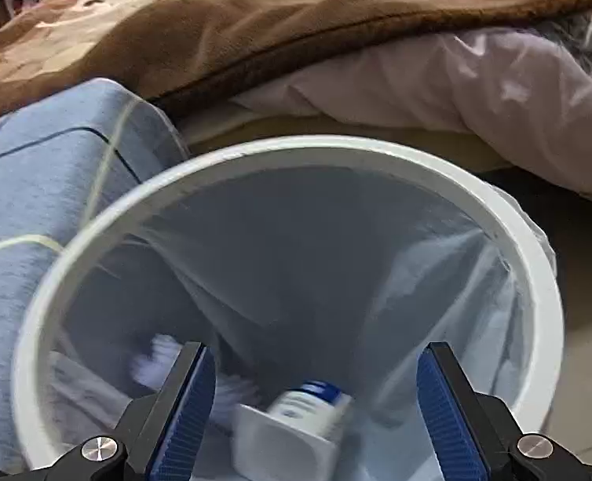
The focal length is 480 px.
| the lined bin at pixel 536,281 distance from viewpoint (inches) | 7.1 |
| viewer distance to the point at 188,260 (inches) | 11.7 |
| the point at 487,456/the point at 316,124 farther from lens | point at 316,124 |
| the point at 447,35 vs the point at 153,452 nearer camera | point at 153,452 |
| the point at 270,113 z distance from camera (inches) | 24.0 |
